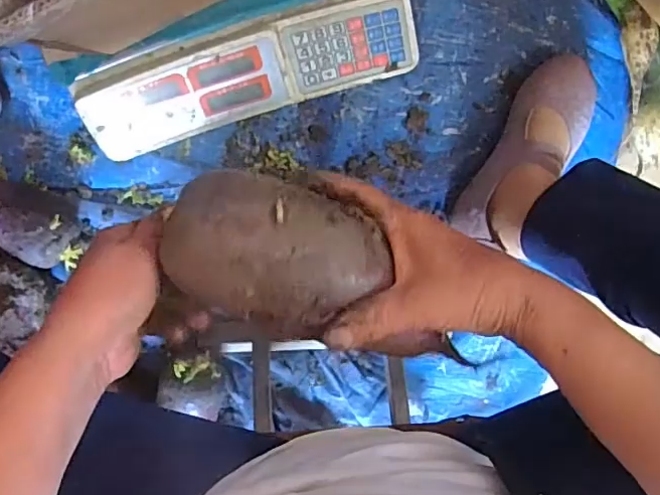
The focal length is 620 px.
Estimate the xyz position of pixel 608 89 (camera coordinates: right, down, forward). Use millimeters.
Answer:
(314, -189, 634)

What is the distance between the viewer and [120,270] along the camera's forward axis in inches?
12.49

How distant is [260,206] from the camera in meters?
0.315

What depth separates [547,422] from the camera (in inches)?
16.63

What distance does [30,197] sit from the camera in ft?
1.906

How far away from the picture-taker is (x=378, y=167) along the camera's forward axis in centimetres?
64.0

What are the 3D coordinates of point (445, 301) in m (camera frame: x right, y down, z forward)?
(0.060, 0.026, 0.321)

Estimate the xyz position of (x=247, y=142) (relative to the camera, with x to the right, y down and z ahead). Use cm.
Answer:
(-8.1, -10.8, 62.6)

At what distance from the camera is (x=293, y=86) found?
0.585 metres

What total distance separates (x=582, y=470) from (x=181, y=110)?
0.455m

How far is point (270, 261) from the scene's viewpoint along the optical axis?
0.312 meters

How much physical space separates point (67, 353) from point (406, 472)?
0.185 m

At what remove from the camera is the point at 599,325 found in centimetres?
30.7

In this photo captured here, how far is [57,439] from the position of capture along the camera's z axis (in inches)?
11.18
